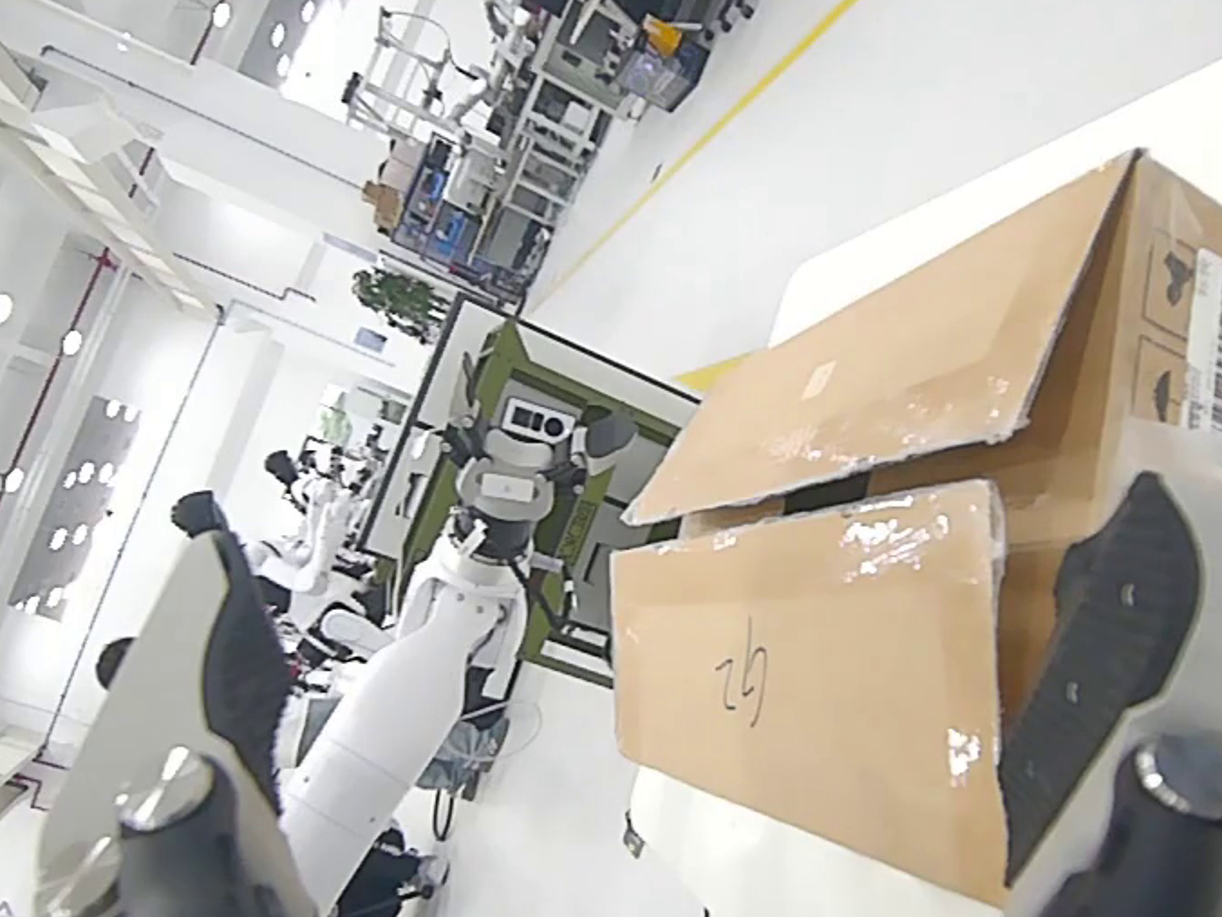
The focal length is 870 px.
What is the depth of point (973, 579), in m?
0.260
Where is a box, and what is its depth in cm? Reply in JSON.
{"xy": [827, 655], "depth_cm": 32.7}
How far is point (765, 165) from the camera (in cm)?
316.1
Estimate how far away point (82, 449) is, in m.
6.072
